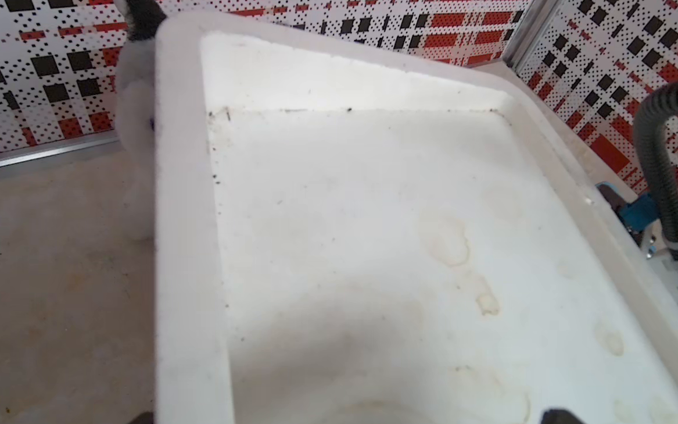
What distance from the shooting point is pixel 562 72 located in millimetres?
690

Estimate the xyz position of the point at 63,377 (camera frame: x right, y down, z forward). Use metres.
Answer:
(-0.208, 0.117, 0.302)

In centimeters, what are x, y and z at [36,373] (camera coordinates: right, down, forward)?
(-22.6, 11.3, 30.0)

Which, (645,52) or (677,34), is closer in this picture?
(677,34)

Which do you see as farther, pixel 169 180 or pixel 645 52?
pixel 645 52

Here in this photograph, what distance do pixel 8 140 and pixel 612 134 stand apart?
0.848 meters

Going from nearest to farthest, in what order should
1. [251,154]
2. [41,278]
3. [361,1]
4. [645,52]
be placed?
[251,154] < [41,278] < [361,1] < [645,52]

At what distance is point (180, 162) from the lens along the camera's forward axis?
110 millimetres

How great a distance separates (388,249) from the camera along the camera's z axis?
0.145 m

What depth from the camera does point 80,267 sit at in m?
0.355

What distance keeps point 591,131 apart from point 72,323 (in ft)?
2.576

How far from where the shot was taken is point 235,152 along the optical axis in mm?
145

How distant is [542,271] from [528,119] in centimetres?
9.1

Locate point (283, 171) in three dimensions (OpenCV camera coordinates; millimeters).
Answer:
(-20, -14, 148)

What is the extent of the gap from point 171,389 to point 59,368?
300mm

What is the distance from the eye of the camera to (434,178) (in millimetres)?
176

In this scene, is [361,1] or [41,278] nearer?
[41,278]

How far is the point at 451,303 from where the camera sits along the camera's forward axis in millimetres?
142

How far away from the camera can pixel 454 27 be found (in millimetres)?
647

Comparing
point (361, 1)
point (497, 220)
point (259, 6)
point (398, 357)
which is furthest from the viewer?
point (361, 1)

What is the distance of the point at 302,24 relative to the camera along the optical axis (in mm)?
504

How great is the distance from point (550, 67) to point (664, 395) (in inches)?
27.14

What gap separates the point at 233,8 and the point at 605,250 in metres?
0.423
